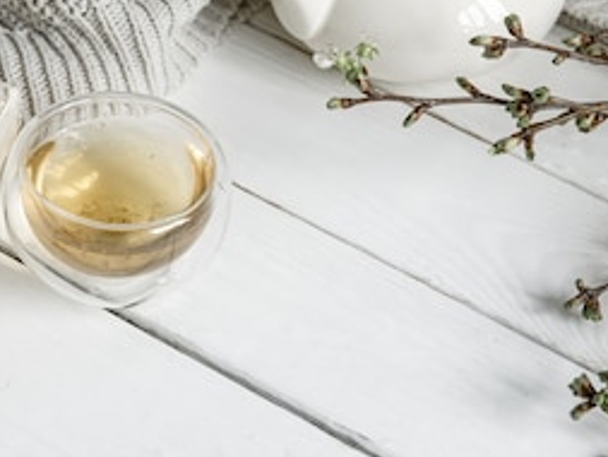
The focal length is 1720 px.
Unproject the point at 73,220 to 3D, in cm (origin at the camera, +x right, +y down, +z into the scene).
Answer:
(-10, 0, 77)

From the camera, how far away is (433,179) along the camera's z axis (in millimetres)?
894

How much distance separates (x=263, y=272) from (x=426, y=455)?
12 cm

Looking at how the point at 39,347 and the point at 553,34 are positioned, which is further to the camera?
the point at 553,34

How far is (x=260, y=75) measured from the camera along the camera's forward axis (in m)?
0.93

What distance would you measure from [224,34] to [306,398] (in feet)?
0.82

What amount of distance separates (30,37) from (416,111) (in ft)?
0.73

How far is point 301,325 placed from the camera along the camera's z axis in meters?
0.82

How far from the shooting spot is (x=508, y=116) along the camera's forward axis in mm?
923

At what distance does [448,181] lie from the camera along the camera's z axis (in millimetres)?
894

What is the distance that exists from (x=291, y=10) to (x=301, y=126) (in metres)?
0.06

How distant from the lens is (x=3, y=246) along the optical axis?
827mm

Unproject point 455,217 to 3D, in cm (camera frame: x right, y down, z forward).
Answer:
(8, -1, 88)

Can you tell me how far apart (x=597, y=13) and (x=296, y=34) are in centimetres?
18

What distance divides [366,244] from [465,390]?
0.32 feet

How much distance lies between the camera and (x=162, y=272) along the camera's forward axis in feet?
2.65

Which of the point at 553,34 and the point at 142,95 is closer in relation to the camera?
the point at 142,95

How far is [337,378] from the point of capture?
2.62 feet

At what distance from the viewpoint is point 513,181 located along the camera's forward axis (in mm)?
899

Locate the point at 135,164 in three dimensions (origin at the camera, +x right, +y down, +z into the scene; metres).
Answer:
(-0.08, -0.03, 0.82)
